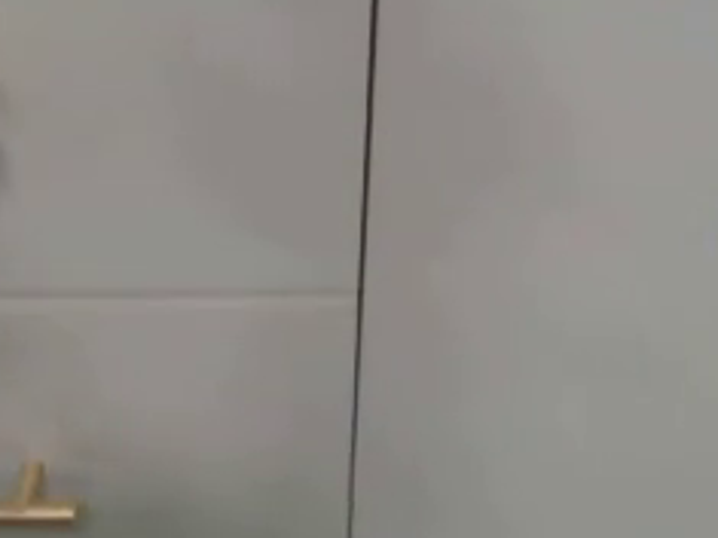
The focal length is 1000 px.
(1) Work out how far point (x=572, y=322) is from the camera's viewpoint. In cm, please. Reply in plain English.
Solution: Point (x=572, y=322) is at a depth of 44.5 cm.
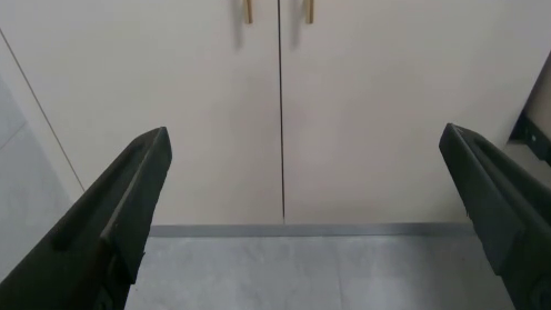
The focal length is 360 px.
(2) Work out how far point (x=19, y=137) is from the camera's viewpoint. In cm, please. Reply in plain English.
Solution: Point (x=19, y=137) is at a depth of 61.5 cm.
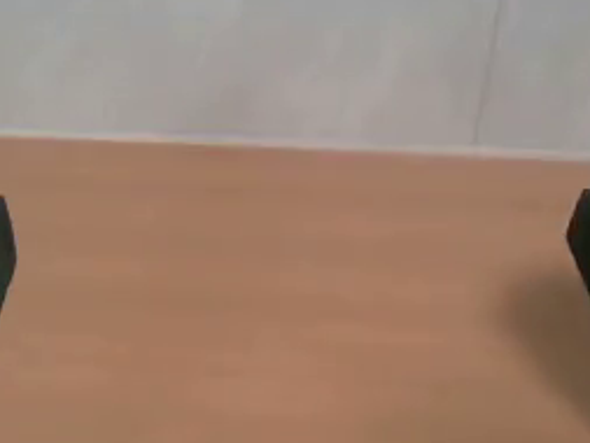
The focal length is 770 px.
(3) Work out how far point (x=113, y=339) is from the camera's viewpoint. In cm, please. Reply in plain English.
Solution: Point (x=113, y=339) is at a depth of 63.2 cm.
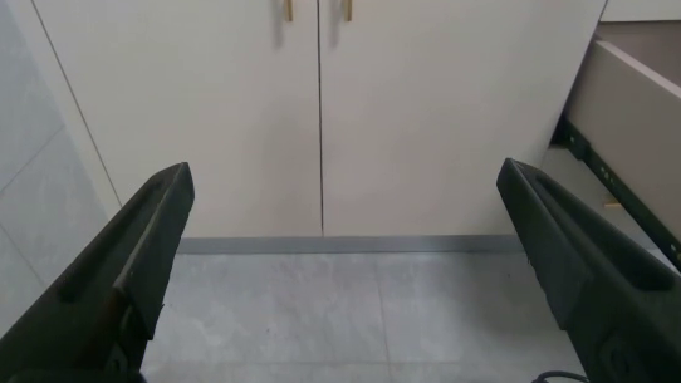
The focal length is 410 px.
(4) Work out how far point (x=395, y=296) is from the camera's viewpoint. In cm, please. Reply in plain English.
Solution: Point (x=395, y=296) is at a depth of 92.3 cm.
